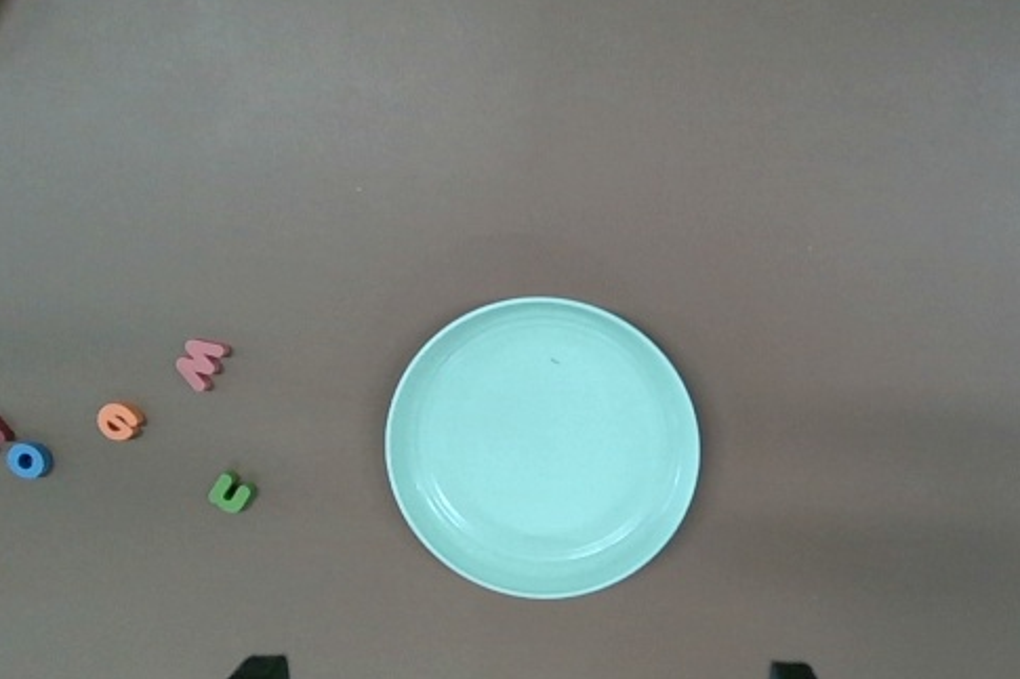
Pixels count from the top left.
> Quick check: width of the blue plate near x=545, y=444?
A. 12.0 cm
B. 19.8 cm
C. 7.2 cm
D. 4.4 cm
B
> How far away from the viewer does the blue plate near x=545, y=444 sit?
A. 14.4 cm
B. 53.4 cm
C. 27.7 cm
B
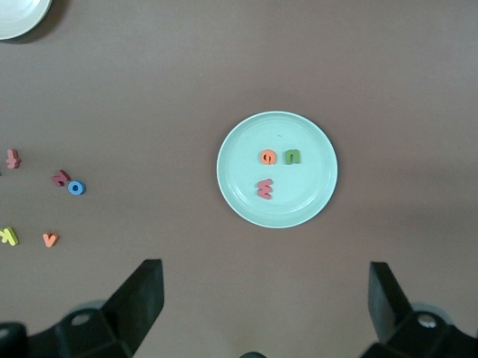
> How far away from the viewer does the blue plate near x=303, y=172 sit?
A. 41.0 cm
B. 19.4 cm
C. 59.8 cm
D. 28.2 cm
C
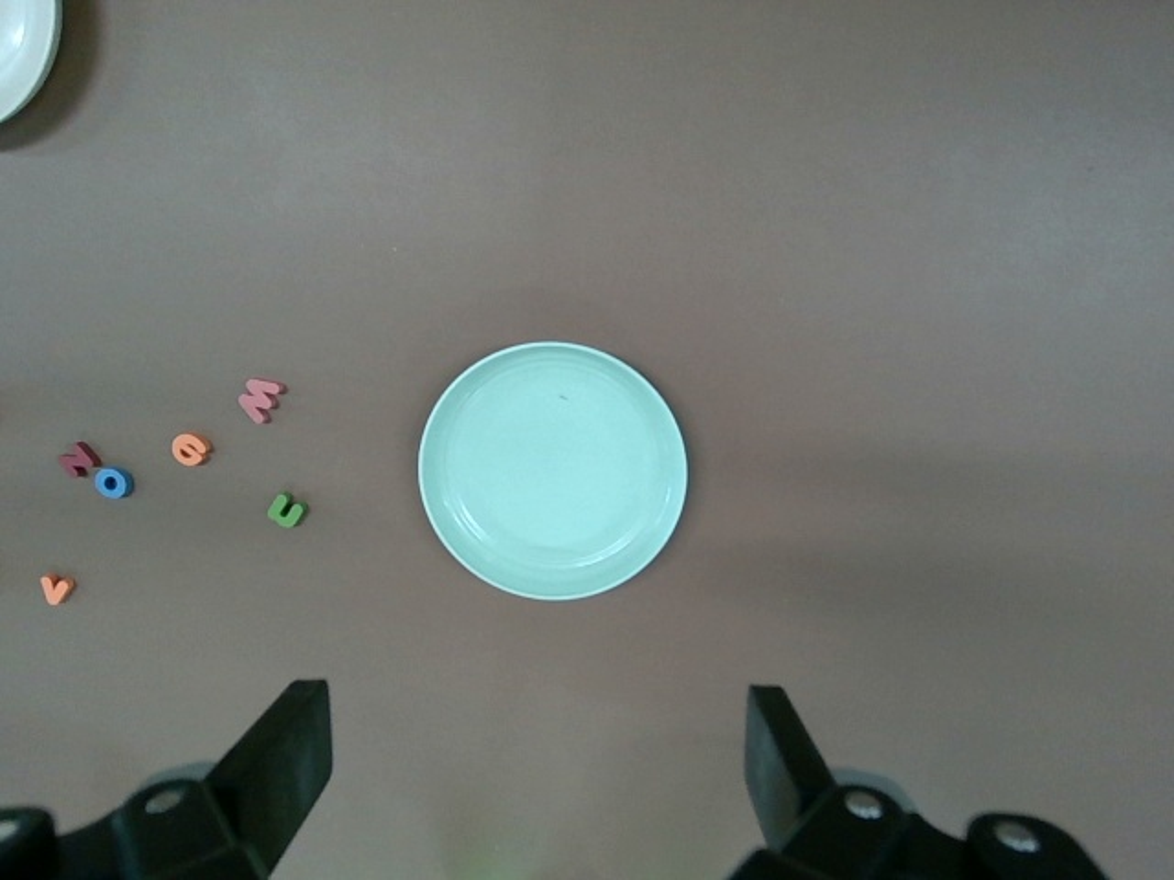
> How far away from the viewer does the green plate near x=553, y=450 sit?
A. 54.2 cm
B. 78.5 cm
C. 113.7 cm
A
